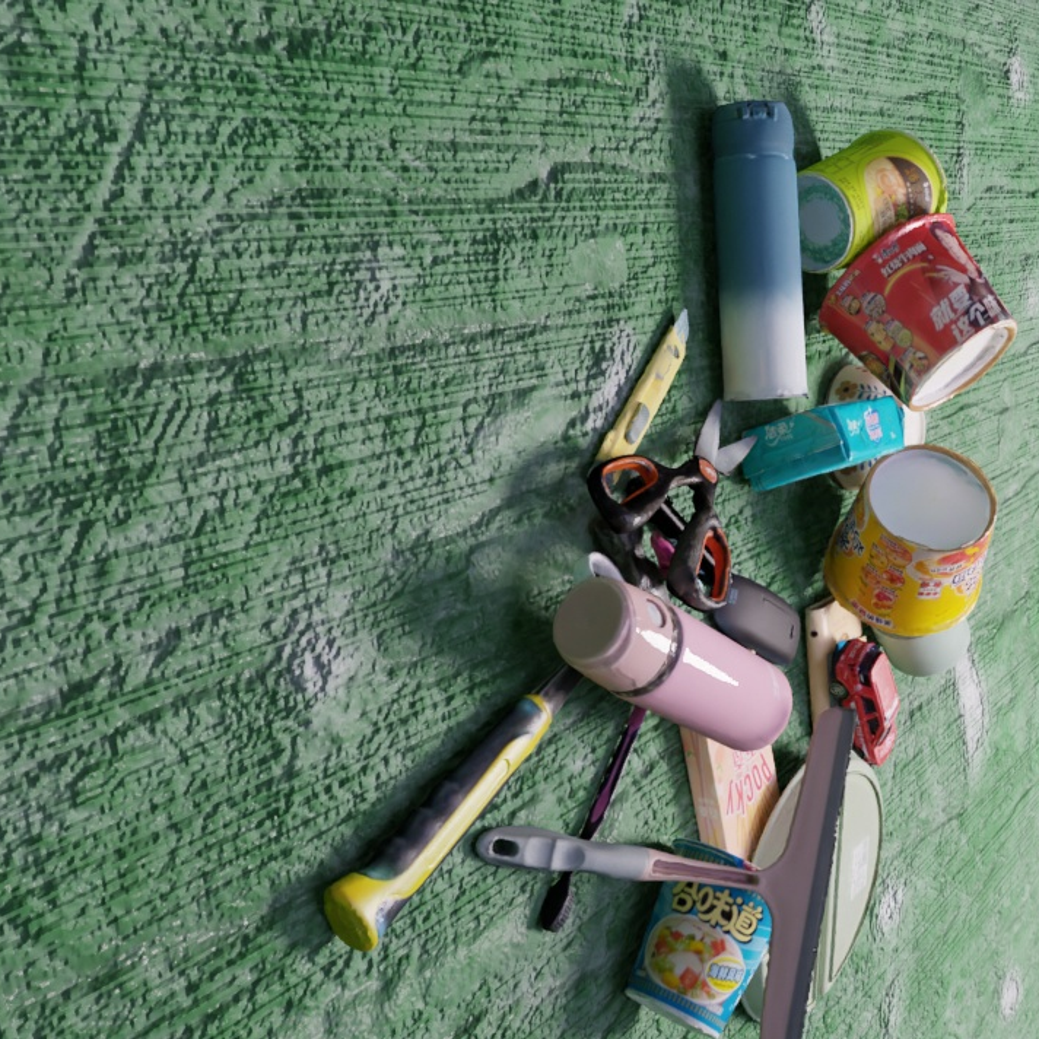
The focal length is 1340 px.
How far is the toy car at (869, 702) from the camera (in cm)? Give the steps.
Edge pixels: (849, 639), (884, 762)
Actual size across the line of sight ≈ 10.9 cm
Size in pixels = √((884 - 849)² + (762 - 639)²) = 128 px
Depth = focal length × actual size / size in pixels = 1340 × 10.9 / 128 = 114.1 cm
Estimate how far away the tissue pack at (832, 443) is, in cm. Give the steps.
Edge pixels: (740, 465), (904, 421)
Actual size across the line of sight ≈ 13.4 cm
Size in pixels = √((904 - 740)² + (465 - 421)²) = 170 px
Depth = focal length × actual size / size in pixels = 1340 × 13.4 / 170 = 105.6 cm
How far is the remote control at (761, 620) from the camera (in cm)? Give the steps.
Edge pixels: (711, 613), (792, 661)
Actual size across the line of sight ≈ 7.4 cm
Size in pixels = √((792 - 711)² + (661 - 613)²) = 94 px
Depth = focal length × actual size / size in pixels = 1340 × 7.4 / 94 = 105.5 cm
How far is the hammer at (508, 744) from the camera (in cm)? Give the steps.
Edge pixels: (635, 558), (338, 936)
Actual size across the line of sight ≈ 28.6 cm
Size in pixels = √((635 - 338)² + (936 - 558)²) = 481 px
Depth = focal length × actual size / size in pixels = 1340 × 28.6 / 481 = 79.7 cm
